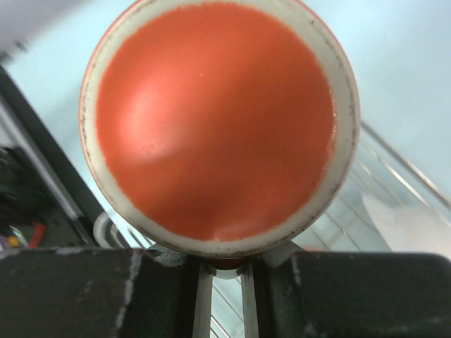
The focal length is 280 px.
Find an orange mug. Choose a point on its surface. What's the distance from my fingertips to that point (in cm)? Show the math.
Where the fingertips would meet: pixel (226, 202), depth ≈ 14.9 cm
Orange mug: pixel (220, 109), depth ≈ 6.4 cm
Ahead = object depth − fingertip depth = 6.4 − 14.9 = -8.5 cm
Right of the fingertips ≈ -0.1 cm
Down from the fingertips ≈ -3.1 cm
Straight-line distance = √(ahead² + right² + down²) = √((-8.5)² + (-0.1)² + (-3.1)²) = 9.0 cm
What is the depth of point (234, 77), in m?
0.064
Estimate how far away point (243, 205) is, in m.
0.067
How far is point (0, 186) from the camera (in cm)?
35.3
